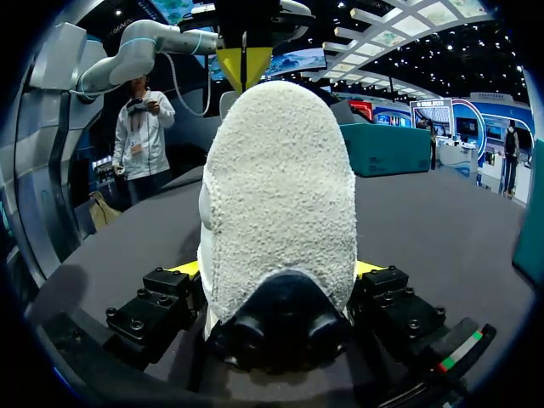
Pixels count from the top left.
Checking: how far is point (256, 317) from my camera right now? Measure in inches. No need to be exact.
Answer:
2 inches
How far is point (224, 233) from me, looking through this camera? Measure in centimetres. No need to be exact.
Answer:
6 centimetres
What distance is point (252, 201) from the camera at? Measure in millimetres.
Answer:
63 millimetres
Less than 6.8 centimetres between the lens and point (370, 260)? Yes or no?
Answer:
No
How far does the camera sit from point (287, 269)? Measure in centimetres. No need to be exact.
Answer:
6 centimetres
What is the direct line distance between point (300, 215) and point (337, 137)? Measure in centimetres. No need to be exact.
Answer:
3 centimetres
